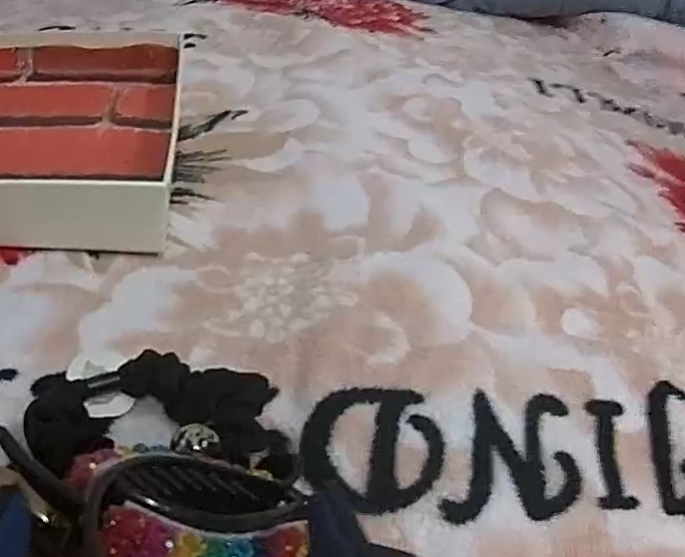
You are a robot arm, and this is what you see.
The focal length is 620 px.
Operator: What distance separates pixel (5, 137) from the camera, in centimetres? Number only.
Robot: 31.9
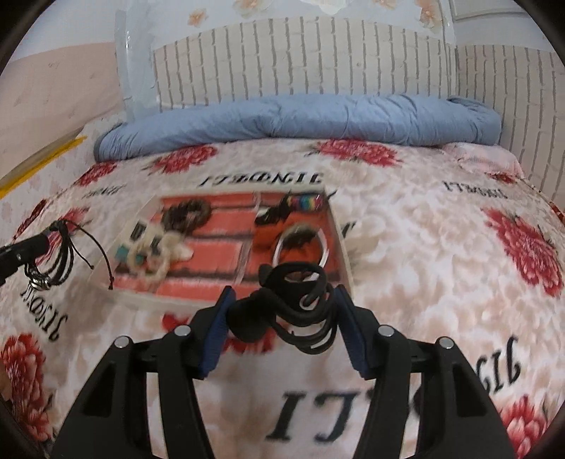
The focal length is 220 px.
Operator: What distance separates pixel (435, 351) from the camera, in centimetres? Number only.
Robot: 5.6
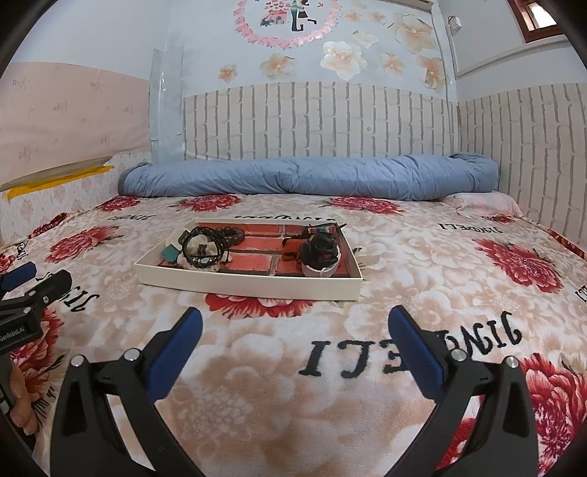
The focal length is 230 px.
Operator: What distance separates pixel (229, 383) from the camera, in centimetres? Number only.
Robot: 16.0
